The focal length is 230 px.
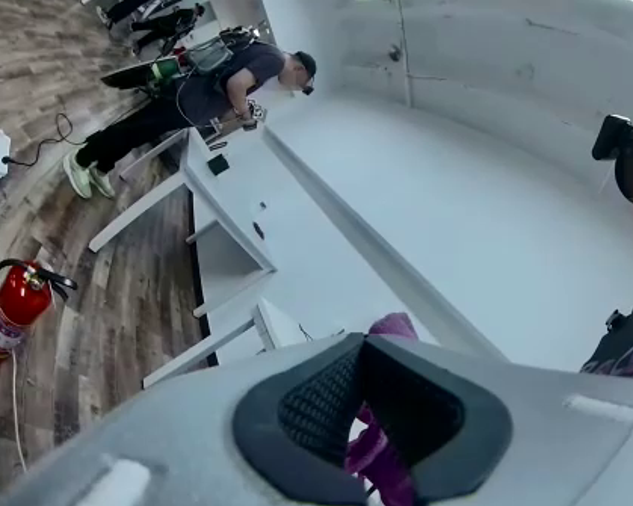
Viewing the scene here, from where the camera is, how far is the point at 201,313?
1685mm

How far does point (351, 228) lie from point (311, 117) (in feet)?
6.625

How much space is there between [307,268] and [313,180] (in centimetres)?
97.9

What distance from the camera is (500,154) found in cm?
143.7

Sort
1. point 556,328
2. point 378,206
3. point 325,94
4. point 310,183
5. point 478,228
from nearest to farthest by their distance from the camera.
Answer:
point 556,328 → point 478,228 → point 378,206 → point 310,183 → point 325,94

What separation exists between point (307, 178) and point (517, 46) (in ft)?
7.507

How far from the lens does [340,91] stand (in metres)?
3.151

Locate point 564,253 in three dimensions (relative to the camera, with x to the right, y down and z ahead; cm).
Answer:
(144.6, 5.1, 88.7)

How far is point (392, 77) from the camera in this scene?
2193 millimetres

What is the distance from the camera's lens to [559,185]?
1.092 m

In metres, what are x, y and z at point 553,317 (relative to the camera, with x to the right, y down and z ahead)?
(1.158, 0.378, 0.774)

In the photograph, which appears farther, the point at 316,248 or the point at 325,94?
the point at 325,94

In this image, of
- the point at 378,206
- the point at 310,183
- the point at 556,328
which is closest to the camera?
the point at 556,328

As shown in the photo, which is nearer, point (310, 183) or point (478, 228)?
point (478, 228)

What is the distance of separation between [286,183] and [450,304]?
189.3cm

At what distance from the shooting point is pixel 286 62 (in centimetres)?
112.7

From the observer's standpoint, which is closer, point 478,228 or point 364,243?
point 478,228

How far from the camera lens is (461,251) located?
116.4 cm

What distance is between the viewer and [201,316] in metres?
1.694

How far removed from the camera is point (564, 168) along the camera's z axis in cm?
110.8

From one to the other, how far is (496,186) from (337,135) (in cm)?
170.9

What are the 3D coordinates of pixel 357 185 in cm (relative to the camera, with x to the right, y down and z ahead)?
(31.9, -54.5, 175.6)

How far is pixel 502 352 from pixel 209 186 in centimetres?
167.1
